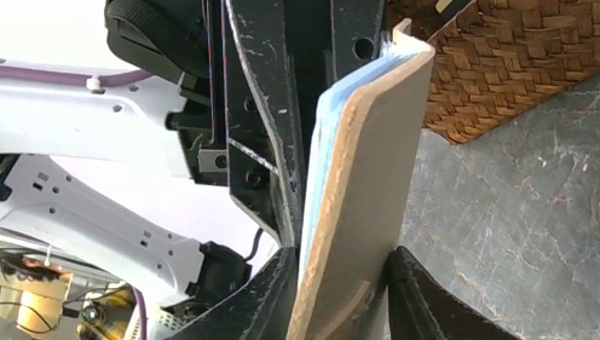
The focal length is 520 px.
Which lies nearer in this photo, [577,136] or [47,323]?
[577,136]

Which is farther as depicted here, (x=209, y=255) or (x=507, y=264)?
(x=209, y=255)

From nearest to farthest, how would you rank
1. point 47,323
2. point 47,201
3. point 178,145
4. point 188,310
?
point 178,145
point 47,201
point 188,310
point 47,323

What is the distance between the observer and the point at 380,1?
0.191 metres

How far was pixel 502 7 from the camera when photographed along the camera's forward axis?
22.0 cm

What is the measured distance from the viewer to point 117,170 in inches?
33.55

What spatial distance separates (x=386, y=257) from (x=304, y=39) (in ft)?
0.327

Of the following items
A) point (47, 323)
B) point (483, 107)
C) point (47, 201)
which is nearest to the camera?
point (483, 107)

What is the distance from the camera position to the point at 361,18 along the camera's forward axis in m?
0.189

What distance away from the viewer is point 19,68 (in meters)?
0.367

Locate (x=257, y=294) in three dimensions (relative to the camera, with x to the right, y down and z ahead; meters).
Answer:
(-0.008, 0.025, 0.106)

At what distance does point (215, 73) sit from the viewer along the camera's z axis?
0.221 metres

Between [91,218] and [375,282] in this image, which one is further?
[91,218]

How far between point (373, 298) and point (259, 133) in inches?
3.98

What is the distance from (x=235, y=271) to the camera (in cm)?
58.0

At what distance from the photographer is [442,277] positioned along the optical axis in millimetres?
329

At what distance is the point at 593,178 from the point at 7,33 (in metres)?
0.783

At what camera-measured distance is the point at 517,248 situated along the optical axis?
0.263 metres

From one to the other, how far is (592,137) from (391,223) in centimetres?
15.9

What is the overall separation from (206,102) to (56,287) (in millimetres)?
762

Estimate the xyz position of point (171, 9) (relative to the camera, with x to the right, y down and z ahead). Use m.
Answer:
(-0.064, -0.080, 0.273)

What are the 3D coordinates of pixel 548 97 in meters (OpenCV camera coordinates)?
(0.135, -0.039, 0.274)
